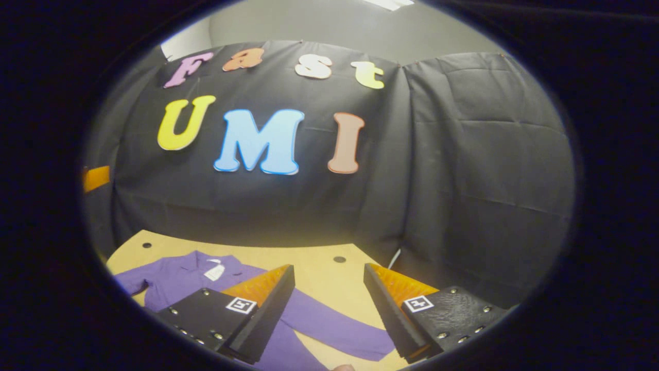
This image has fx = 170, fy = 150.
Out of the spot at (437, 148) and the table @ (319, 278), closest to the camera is the table @ (319, 278).
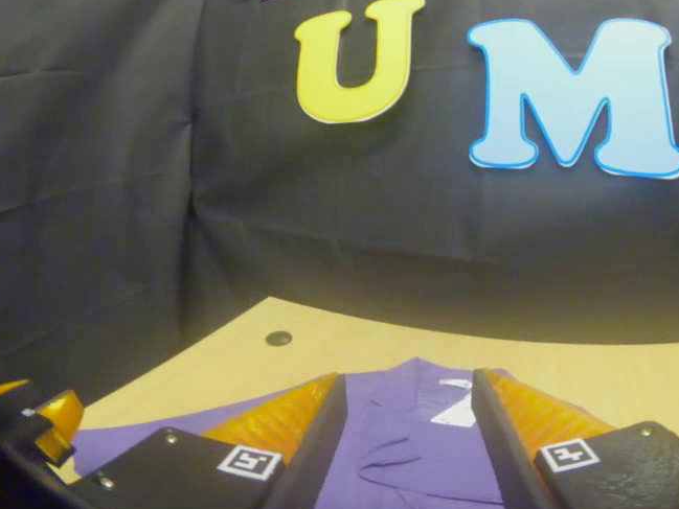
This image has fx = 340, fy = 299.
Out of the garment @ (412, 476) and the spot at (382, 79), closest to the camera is the garment @ (412, 476).
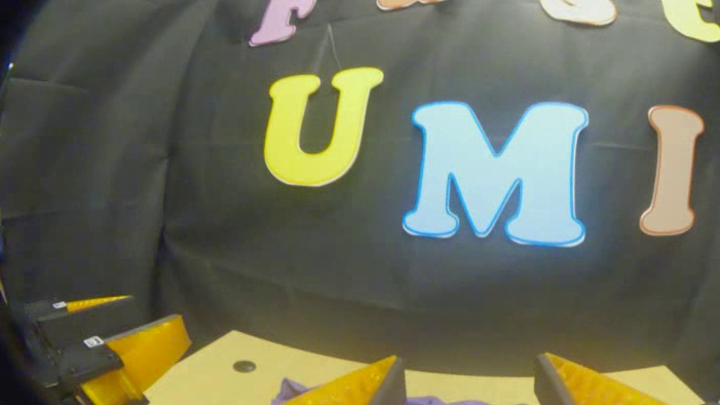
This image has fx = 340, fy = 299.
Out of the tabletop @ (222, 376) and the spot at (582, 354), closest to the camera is the spot at (582, 354).
